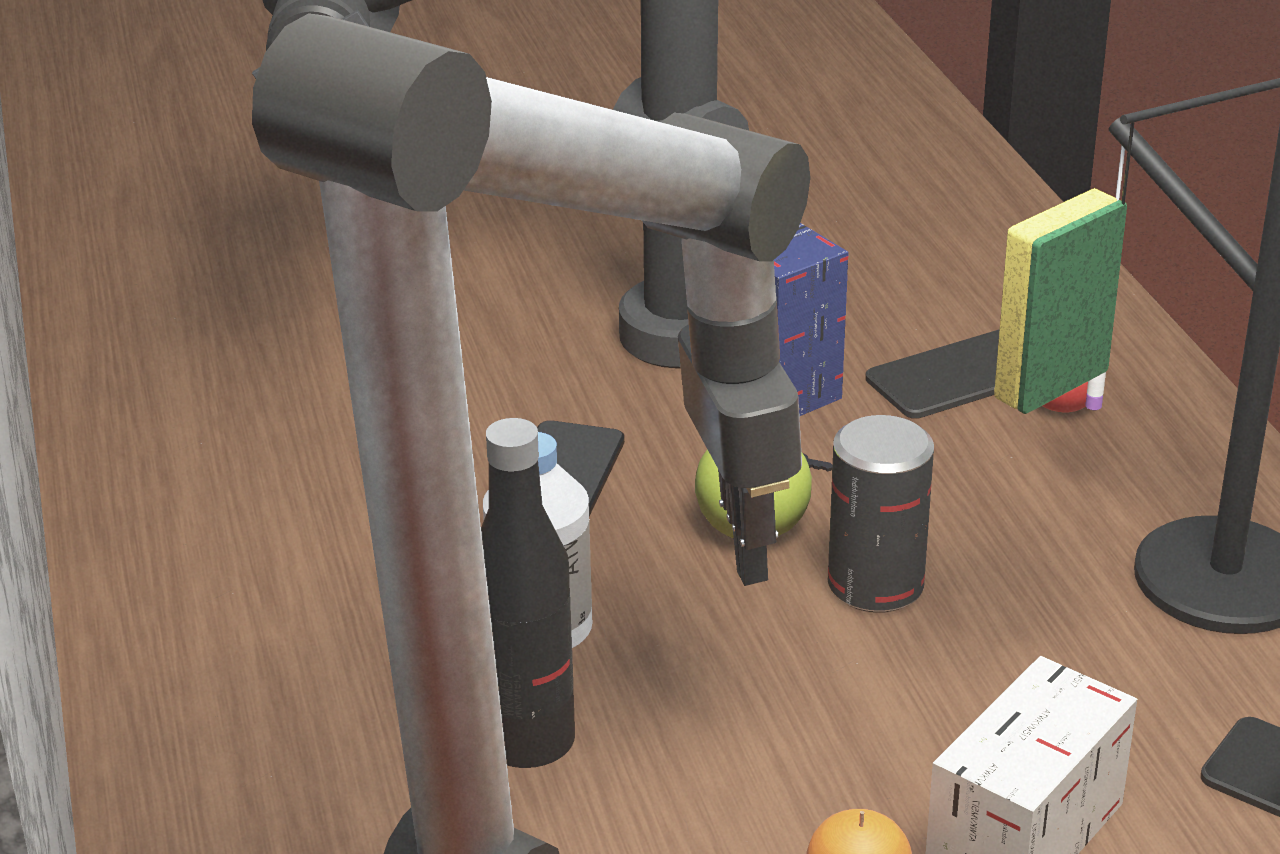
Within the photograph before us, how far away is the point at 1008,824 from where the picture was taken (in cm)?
126.3

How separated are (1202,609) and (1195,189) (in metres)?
2.44

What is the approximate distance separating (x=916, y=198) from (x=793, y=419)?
824 millimetres

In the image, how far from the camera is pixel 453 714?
1069mm

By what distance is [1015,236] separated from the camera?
4.132 ft

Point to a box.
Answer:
[1034,768]

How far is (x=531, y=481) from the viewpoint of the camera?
1.31 meters

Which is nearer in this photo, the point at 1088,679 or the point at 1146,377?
the point at 1088,679

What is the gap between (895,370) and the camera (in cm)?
177.0

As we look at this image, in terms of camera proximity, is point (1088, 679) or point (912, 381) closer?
point (1088, 679)

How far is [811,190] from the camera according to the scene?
204.2 centimetres

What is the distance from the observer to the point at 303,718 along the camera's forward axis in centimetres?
144.6

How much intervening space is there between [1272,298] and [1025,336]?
225 mm

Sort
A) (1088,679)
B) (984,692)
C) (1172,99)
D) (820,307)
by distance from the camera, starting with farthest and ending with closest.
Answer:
(1172,99)
(820,307)
(984,692)
(1088,679)

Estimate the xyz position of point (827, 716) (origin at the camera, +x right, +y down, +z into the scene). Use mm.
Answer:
(120, 185, 1442)

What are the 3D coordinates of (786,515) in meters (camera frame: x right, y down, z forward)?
(0.101, 0.061, 1.563)

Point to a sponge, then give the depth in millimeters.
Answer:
(1059, 299), 1282 millimeters

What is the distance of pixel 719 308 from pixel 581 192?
208 millimetres

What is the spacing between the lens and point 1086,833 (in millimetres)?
1334
